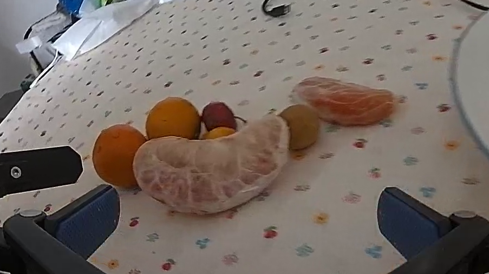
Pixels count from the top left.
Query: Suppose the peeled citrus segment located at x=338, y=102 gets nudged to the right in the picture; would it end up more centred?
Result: No
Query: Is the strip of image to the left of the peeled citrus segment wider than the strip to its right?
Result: Yes
